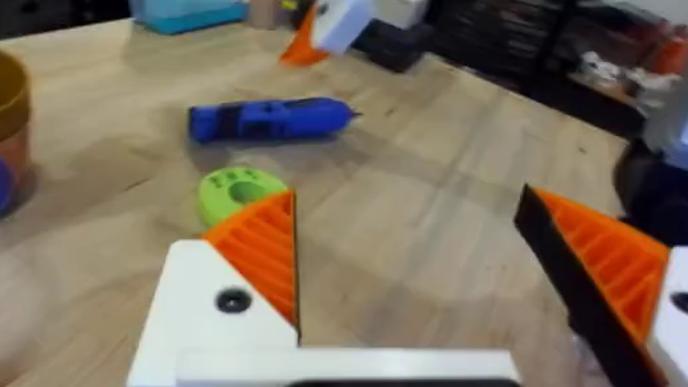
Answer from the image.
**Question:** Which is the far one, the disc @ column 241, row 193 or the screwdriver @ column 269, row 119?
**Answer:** screwdriver

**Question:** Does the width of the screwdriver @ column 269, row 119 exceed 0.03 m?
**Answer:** Yep

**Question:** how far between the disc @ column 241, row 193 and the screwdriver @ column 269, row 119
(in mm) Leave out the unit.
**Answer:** 113

